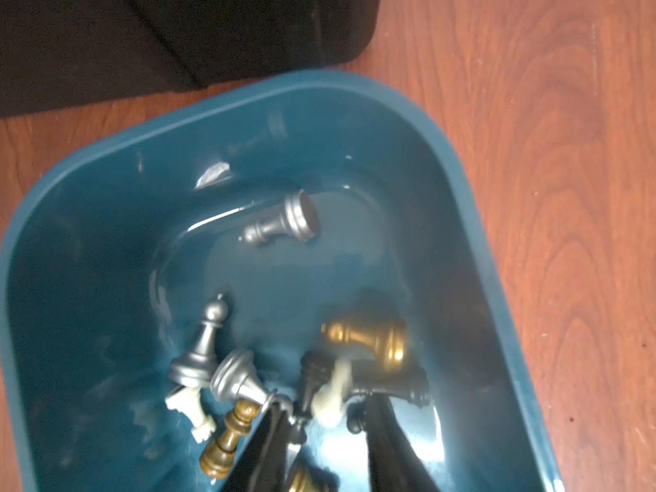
[request] Looking at this photo, what's the depth of the surface at column 322, row 314? Measure in centimeters.
[reply] 14.8 centimeters.
[request] Is the storage box at pixel column 52, row 238 less than 23 centimeters out from the lens? Write 1 for yes and 0 for no.
[reply] 1
[request] Let me know the depth of the surface at column 265, row 449. Measure in centimeters.
[reply] 6.6 centimeters.
[request] Give the depth of the surface at column 294, row 404 relative to the camera. Measure in centimeters.
[reply] 14.0 centimeters.
[request] Tell me: the surface at column 279, row 137 or the surface at column 540, row 261, which is nearer the camera?
[reply] The surface at column 279, row 137.
[request] Tell me how far into the scene the surface at column 603, row 459 sits, measured from the camera. Measure in centimeters.
[reply] 13.7 centimeters.
